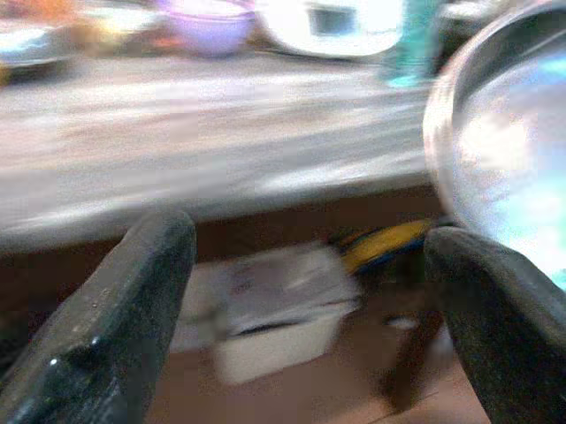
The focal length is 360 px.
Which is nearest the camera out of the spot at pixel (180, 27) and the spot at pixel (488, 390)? spot at pixel (488, 390)
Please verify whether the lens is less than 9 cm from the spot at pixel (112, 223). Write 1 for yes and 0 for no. 0
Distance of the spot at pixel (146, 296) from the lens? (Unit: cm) 6.8
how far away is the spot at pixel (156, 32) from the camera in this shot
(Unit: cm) 54.9
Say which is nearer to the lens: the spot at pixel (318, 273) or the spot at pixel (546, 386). spot at pixel (546, 386)
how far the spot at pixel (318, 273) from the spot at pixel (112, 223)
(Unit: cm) 66.3
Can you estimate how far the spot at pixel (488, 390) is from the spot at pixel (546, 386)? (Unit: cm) 1.5
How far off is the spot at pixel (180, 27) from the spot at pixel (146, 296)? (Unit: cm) 58.2
